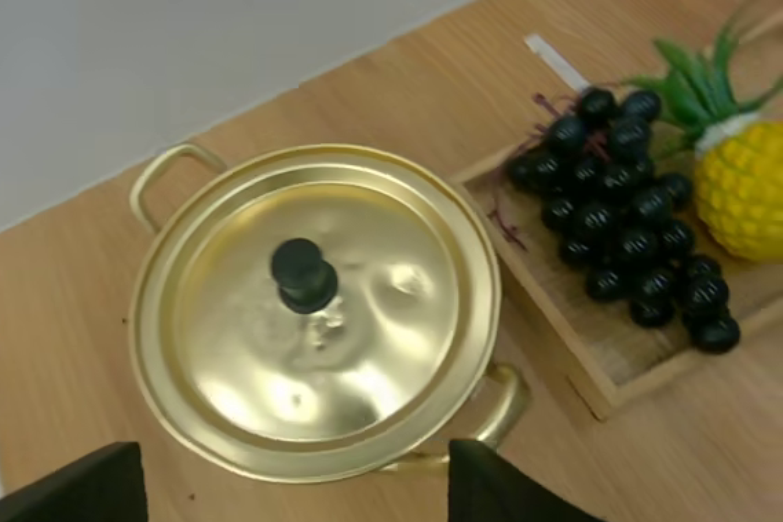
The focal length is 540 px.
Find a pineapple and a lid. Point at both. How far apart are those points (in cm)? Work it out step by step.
Pineapple: pixel (738, 148), depth: about 26.2 cm
Lid: pixel (317, 310), depth: about 23.8 cm
Offset across the image: about 22.2 cm
Depth offset = 26.2 - 23.8 = 2.4 cm
Total distance = sqrt(offset across the image^2 + depth offset^2) = sqrt(22.2^2 + 2.4^2) = 22.3 cm
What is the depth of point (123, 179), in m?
0.387
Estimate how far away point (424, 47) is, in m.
0.396
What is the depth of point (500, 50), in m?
0.386
